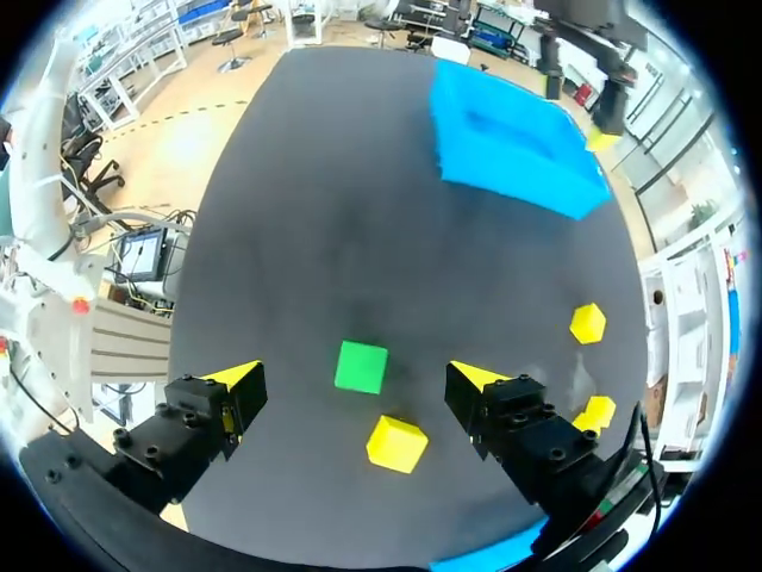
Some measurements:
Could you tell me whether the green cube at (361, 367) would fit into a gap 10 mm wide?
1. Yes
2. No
2

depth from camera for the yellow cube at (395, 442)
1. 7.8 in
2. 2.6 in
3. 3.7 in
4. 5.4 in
4

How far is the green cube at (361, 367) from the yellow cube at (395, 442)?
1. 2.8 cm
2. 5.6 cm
2

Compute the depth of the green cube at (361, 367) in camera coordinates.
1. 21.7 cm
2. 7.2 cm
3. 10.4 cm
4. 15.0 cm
4

